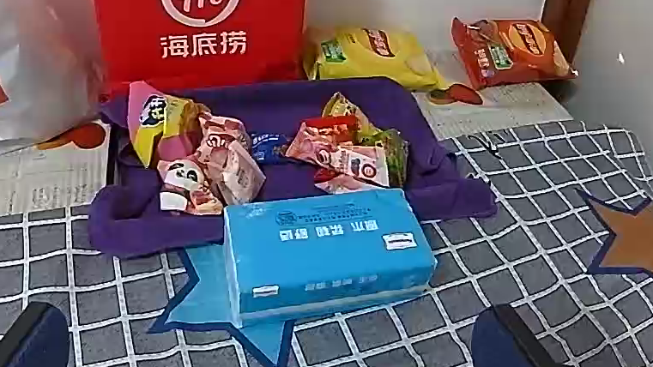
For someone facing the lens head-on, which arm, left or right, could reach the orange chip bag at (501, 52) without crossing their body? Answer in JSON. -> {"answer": "left"}
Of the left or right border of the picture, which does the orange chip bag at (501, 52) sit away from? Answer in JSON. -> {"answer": "left"}
